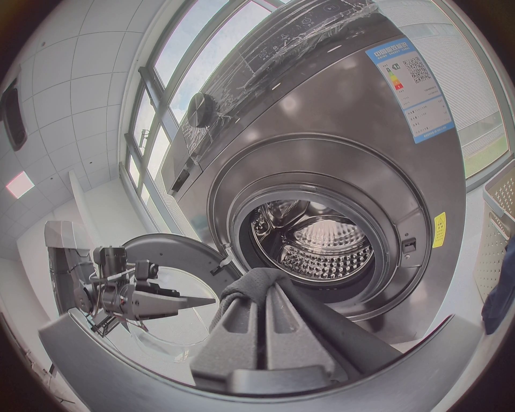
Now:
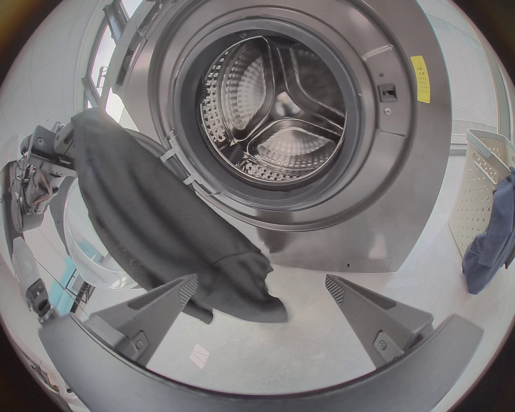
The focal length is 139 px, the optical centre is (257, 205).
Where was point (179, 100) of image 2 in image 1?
[238, 229]
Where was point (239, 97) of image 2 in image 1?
hidden
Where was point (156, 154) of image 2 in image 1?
[215, 262]
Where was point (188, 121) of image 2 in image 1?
[243, 239]
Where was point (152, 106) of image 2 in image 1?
[209, 221]
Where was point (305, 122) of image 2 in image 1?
[337, 215]
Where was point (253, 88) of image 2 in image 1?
hidden
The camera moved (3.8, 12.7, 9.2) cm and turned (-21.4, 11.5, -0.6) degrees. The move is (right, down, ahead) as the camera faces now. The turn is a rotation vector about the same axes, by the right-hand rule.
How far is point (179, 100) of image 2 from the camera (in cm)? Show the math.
Same point in image 1: (238, 229)
Lens distortion: too large to triangulate
Depth by eye ≈ 19.0 cm
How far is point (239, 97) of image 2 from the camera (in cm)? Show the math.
Same point in image 1: hidden, so can't triangulate
Depth by eye ≈ 41.7 cm
